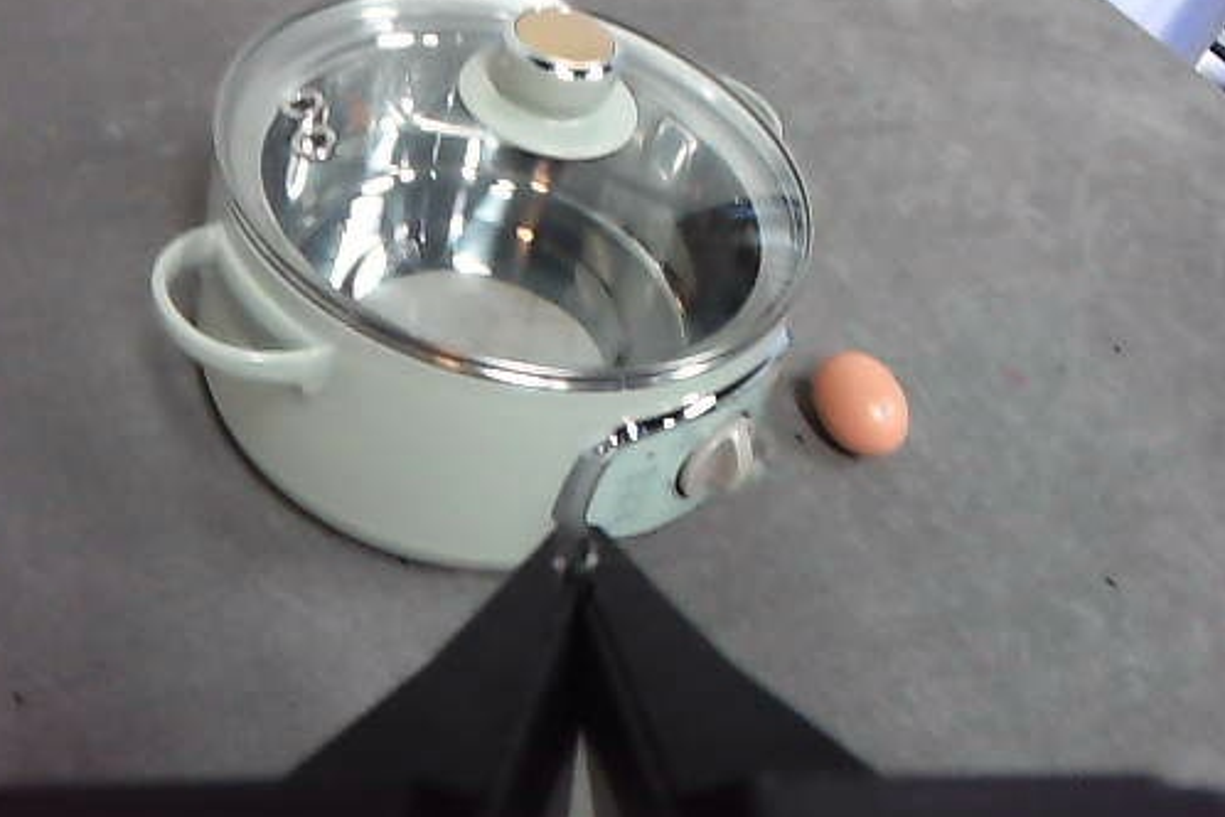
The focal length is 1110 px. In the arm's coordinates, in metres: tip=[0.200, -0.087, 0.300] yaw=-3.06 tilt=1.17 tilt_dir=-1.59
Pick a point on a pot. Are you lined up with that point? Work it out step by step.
Pot: pixel (436, 412)
Going straight down, the gripper lands: below the image
Gap right in the image ≈ -0.009 m
Gap up in the image ≈ 0.172 m
Image right, in the arm's axes = (cos(yaw), sin(yaw)) = (cos(-3.06), sin(-3.06)) = (-0.997, -0.082)
Image up, in the arm's axes = (-sin(yaw), cos(yaw)) = (0.082, -0.997)
Move = gap right × image right + gap up × image up = -0.009 × (-0.997, -0.082) + 0.172 × (0.082, -0.997) = (0.023, -0.171) m
Goal = tip + move = (0.200, -0.087) + (0.023, -0.171) = (0.223, -0.258) m
Distance to move = √(0.023² + (-0.171)²) = 0.173 m
Lined up (within 0.02 m)? 0.173 ≥ 0.02, so no
